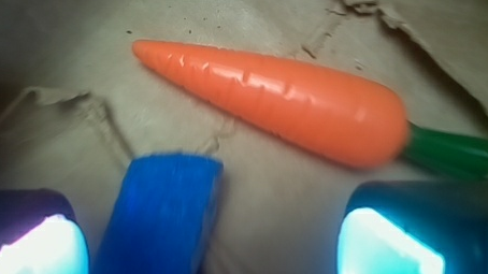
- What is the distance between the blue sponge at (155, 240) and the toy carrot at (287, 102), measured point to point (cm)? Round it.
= 6
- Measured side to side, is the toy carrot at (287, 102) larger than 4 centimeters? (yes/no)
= No
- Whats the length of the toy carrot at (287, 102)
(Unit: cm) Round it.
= 12
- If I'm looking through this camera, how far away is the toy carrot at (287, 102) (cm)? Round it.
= 11
